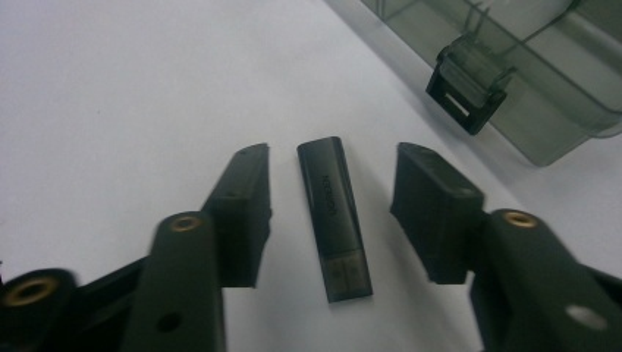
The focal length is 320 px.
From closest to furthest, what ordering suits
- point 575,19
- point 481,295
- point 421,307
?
1. point 481,295
2. point 421,307
3. point 575,19

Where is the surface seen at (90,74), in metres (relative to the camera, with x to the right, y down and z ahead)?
(-0.121, -0.056, 0.174)

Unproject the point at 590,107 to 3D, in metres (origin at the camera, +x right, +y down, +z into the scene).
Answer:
(0.074, -0.018, 0.083)

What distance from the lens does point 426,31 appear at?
0.408ft

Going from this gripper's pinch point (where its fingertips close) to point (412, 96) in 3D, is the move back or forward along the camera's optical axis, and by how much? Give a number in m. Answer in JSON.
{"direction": "forward", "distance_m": 0.026}

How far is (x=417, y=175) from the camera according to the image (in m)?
0.085

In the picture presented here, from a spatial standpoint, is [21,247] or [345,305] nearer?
[345,305]

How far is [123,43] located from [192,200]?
0.108 metres

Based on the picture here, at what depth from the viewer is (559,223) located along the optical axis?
112 millimetres

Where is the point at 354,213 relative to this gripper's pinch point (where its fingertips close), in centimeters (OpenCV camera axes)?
(0.7, 0.7, 0.5)

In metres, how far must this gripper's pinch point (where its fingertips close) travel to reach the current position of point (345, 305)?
0.040

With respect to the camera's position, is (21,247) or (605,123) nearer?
(605,123)

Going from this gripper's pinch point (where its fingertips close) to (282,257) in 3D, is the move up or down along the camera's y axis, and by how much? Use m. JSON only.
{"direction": "down", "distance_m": 0.025}

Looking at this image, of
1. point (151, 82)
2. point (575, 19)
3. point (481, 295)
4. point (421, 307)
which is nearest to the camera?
point (481, 295)

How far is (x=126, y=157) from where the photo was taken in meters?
0.151

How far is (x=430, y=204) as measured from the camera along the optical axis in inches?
3.12

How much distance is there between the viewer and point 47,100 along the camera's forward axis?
0.565 feet

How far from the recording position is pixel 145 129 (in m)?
0.155

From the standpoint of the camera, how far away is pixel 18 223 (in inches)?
5.83

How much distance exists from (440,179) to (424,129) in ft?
0.201

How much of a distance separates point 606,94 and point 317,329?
0.143 meters

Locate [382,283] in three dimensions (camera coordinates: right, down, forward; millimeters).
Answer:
(26, 39, 115)

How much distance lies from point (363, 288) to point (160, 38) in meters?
0.166

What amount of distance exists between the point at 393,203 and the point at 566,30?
4.29 inches

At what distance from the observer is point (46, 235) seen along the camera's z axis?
0.144m

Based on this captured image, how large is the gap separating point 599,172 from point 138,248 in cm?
18.2

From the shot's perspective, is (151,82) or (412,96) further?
(151,82)
